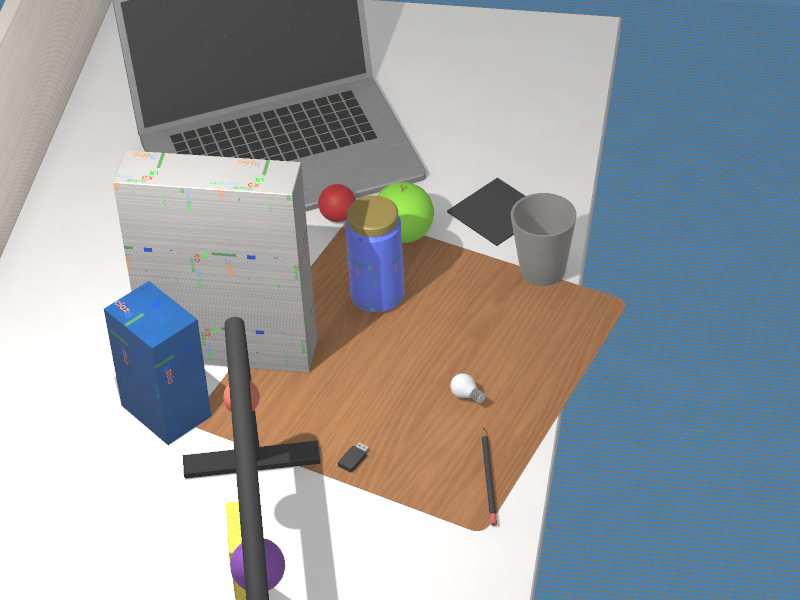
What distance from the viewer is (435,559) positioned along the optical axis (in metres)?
2.444

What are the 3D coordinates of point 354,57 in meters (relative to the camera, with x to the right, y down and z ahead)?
(-0.063, -0.338, 3.031)

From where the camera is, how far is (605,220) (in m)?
3.789

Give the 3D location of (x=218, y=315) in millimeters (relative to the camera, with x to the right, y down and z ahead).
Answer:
(-218, 19, 2612)

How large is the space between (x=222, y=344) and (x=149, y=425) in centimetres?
13.7

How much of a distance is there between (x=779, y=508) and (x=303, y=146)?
0.951 metres

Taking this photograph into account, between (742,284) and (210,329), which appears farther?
(742,284)

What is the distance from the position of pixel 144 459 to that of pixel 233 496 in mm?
125

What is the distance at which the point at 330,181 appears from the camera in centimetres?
289.8

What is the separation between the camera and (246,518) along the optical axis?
2.183m

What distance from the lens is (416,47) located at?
312.0 centimetres

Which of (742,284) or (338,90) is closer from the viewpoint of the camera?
(338,90)

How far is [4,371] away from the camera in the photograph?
268.3cm

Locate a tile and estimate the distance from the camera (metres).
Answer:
[489,211], 2.857 metres

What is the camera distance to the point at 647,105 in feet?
13.161

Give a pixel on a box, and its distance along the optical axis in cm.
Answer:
(223, 248), 253.3 cm

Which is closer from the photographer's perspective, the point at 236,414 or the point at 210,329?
the point at 236,414

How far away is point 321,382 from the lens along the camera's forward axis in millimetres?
2648

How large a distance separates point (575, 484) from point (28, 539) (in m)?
1.114
